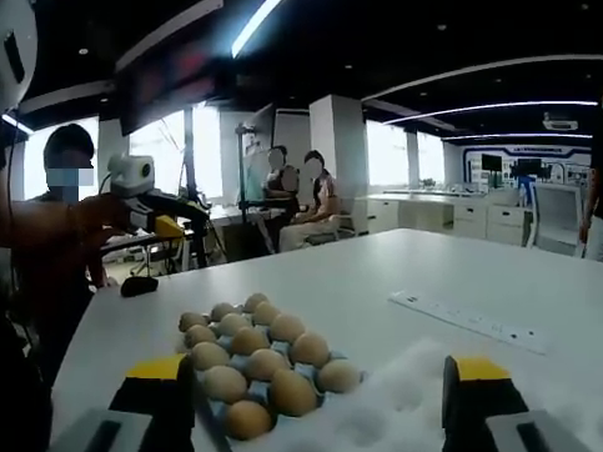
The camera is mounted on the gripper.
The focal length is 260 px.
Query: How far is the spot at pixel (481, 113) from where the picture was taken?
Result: 4.54 metres.
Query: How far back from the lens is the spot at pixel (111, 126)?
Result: It's about 3.36 metres away.
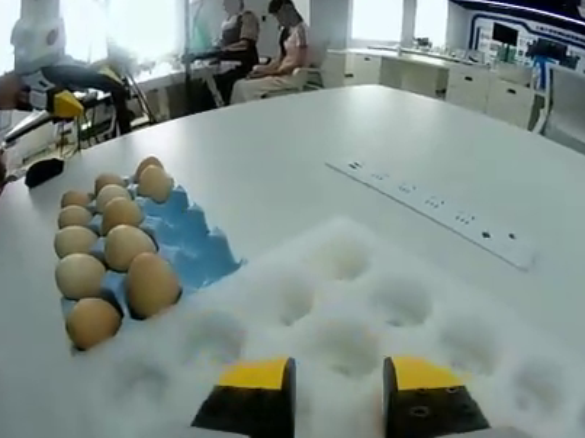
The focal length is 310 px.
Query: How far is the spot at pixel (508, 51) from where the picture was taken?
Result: 3.79 metres.
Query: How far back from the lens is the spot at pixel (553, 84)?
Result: It's about 1.09 metres away.
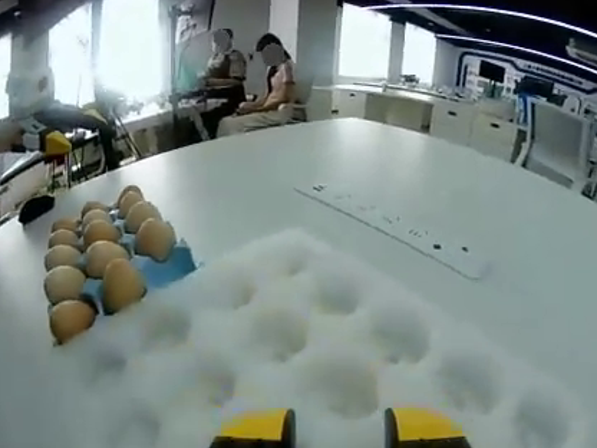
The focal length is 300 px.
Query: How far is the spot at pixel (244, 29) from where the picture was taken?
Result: 4.13 metres.
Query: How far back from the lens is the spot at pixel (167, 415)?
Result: It's about 0.12 metres away.
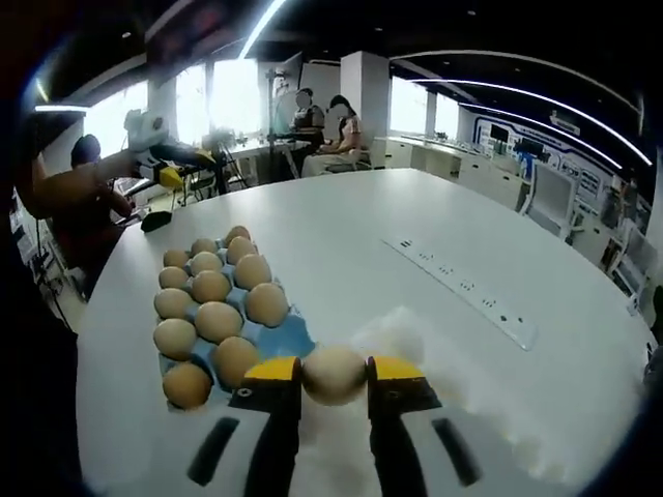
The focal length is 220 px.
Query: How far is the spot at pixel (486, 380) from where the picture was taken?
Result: 0.15 metres.
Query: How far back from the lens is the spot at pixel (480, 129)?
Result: It's about 4.99 metres away.
